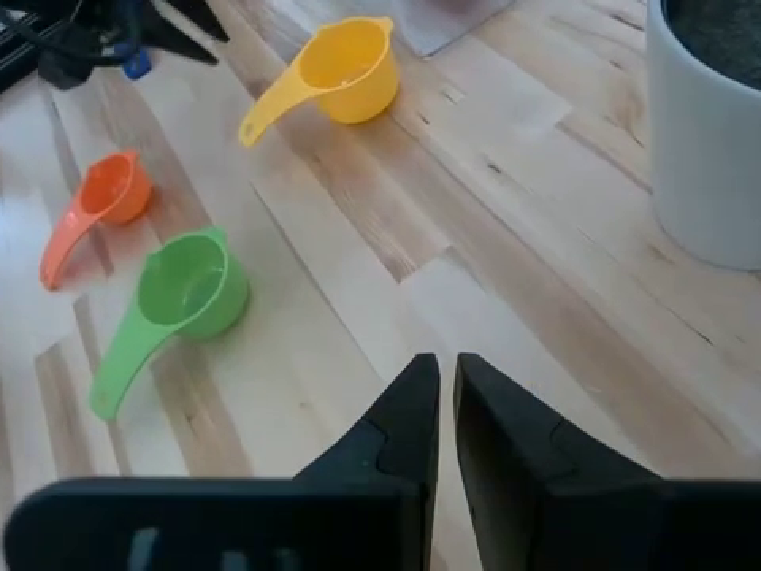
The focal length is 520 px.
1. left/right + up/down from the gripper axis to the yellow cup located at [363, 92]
left 3.8 cm; up 5.6 cm
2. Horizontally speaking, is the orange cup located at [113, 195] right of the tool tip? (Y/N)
N
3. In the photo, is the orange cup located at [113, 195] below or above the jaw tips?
above
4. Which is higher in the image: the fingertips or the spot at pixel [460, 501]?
the fingertips
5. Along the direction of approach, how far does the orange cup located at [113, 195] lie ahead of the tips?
33.6 cm
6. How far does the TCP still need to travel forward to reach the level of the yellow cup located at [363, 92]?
31.7 cm
